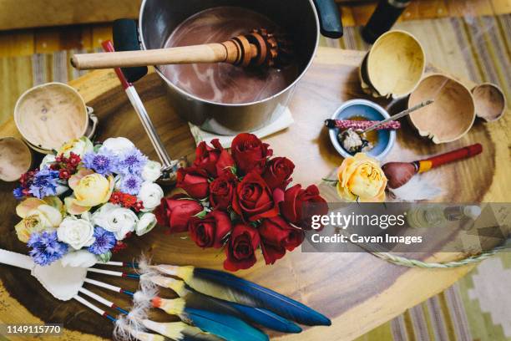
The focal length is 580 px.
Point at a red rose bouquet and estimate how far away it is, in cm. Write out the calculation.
Position in the image: (240, 203)
Edge pixels: (164, 198), (324, 213)
Size in the image = √((324 - 164)² + (213 - 198)²) = 161 px
True size ≈ 22.1 cm
Distance = focal length × true size / size in the image = 580 × 22.1 / 161 = 79.6 cm
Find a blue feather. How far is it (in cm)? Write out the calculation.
Position in the image: (257, 296)
Edge pixels: (194, 274), (331, 323)
Size in the image = √((331 - 194)² + (323 - 274)²) = 145 px
True size ≈ 24.3 cm
Distance = focal length × true size / size in the image = 580 × 24.3 / 145 = 97.2 cm
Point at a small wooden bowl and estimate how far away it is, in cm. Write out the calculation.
Position in the image: (51, 116)
Edge pixels: (16, 123), (86, 109)
Size in the image = √((86 - 16)² + (123 - 109)²) = 71 px
True size ≈ 12.4 cm
Distance = focal length × true size / size in the image = 580 × 12.4 / 71 = 101.3 cm
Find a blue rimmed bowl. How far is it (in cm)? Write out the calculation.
Position in the image: (369, 115)
Edge pixels: (339, 107), (392, 148)
Size in the image = √((392 - 339)² + (148 - 107)²) = 67 px
True size ≈ 11.9 cm
Distance = focal length × true size / size in the image = 580 × 11.9 / 67 = 103.0 cm
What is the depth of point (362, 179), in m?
0.867
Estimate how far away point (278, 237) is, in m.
0.788
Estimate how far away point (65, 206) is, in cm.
88.4
